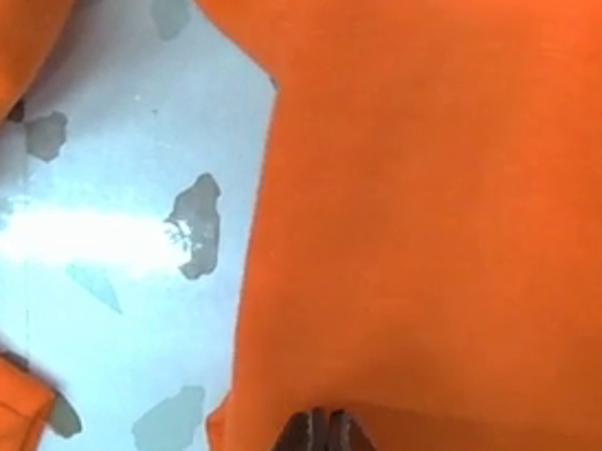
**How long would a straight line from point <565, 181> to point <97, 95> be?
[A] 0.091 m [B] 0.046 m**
A

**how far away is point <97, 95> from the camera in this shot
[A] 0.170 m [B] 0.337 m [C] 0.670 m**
A

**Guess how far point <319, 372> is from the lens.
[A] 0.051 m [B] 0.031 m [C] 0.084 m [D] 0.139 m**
D

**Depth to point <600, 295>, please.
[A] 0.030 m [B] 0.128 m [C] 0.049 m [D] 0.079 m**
B

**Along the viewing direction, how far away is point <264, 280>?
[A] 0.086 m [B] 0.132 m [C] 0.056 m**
B

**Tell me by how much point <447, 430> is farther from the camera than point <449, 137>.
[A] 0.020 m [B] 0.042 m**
A

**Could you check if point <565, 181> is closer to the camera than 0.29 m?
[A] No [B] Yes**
B

